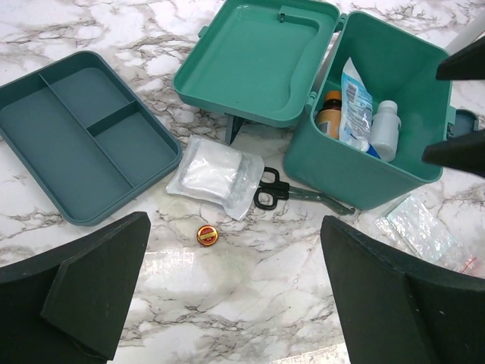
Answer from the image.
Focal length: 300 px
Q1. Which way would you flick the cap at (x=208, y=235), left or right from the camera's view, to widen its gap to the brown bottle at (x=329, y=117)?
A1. Left

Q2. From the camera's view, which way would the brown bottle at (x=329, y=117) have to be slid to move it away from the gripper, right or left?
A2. Right

